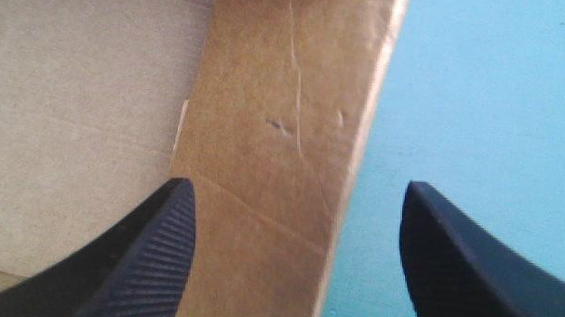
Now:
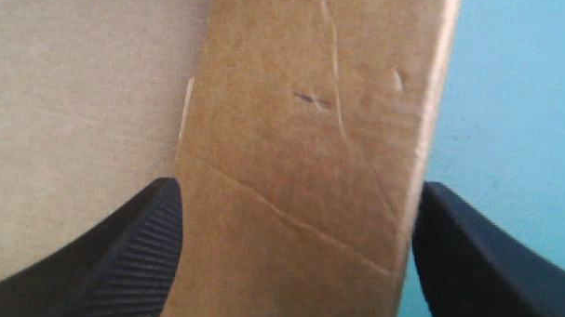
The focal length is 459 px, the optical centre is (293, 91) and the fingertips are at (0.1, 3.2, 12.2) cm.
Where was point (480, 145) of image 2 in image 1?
[418, 160]
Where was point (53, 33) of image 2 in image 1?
[65, 52]
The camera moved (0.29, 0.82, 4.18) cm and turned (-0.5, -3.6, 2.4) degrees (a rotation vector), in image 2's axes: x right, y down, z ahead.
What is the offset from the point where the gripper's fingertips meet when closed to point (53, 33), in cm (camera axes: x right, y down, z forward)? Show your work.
In image 1: (65, 52)
Lens distortion: small
With the camera's turn undone = (65, 52) rotated by (0.5, 3.6, -2.4) degrees = (98, 58)
Disparity in x = 98 − 53 = 45 px
Pixels from centre = 98 − 293 = -195 px
Depth = (focal length × move right − pixels from centre × move ahead) / disparity = (459 × 0.29 − (-195) × 4.18) / 45 = (133.11 − (-815.1)) / 45 = 948.21 / 45 = 21.1 cm
Right of the camera = (x − centre x) × depth / focal length = (53 − 293) × 21.1 / 459 = -11.0 cm
Down from the camera = (y − centre y) × depth / focal length = (33 − 91) × 21.1 / 459 = -2.7 cm
From the fingertips = (right, down, depth) − fingertips = (-11.0, -2.7, 21.1) − (0.1, 3.2, 12.2) = (-11.1, -5.9, 8.9) cm
Would the fingertips close on that exact spot? no
